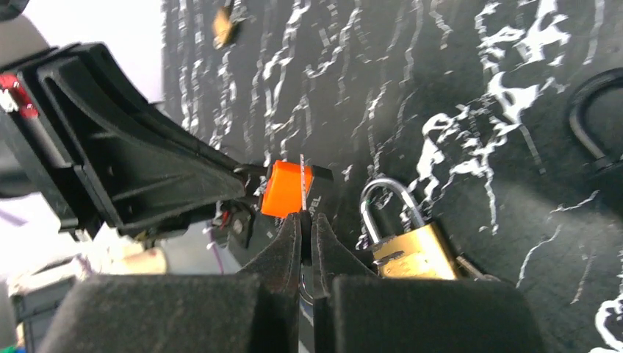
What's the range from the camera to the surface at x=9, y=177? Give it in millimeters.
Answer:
169 mm
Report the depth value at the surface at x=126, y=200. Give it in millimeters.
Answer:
195 mm
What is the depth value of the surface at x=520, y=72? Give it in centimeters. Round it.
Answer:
19 cm
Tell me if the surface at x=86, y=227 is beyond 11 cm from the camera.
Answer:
yes
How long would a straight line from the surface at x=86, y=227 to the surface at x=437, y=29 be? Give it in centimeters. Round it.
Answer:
25 cm
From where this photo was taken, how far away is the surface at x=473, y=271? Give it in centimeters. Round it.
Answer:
22 cm
